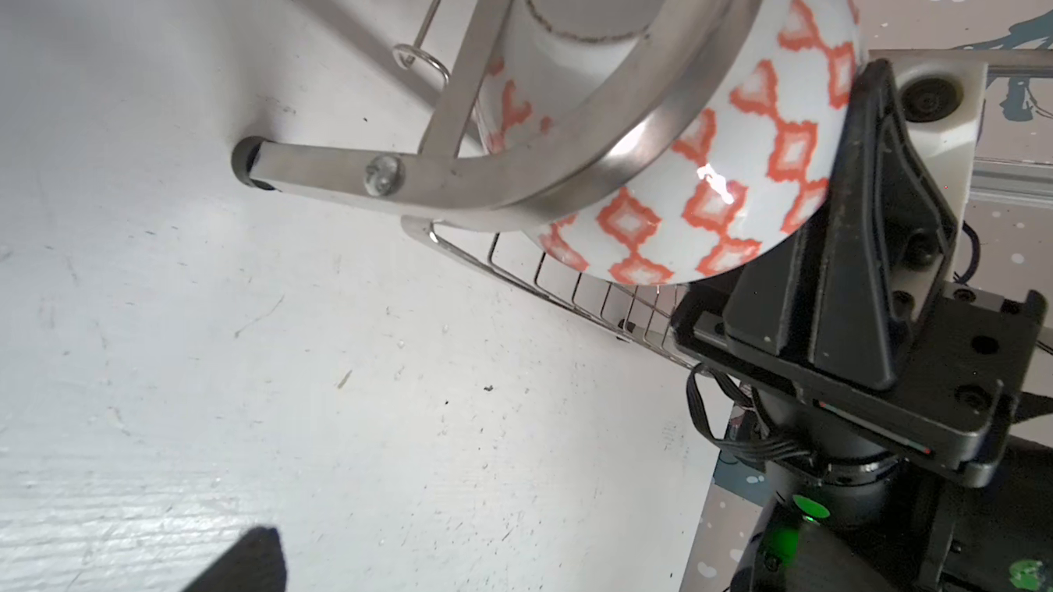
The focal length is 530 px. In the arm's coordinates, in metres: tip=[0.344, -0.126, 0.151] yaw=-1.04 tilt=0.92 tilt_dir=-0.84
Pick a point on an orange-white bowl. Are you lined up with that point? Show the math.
Orange-white bowl: at (720, 181)
Going straight down, the gripper lands at: (193, 331)
Offset right in the picture ≈ 0.062 m
Offset up in the picture ≈ 0.054 m
Picture right, in the arm's axes = (cos(yaw), sin(yaw)) = (cos(-1.04), sin(-1.04)) = (0.506, -0.862)
Picture up, in the arm's axes = (-sin(yaw), cos(yaw)) = (0.862, 0.506)
Move = offset right × picture right + offset up × picture up = 0.062 × (0.506, -0.862) + 0.054 × (0.862, 0.506) = (0.078, -0.026) m
Goal = tip + move = (0.344, -0.126) + (0.078, -0.026) = (0.422, -0.152) m
Length of the move = √(0.078² + (-0.026)²) = 0.082 m
Lined up (within 0.02 m)? 0.082 ≥ 0.02, so no
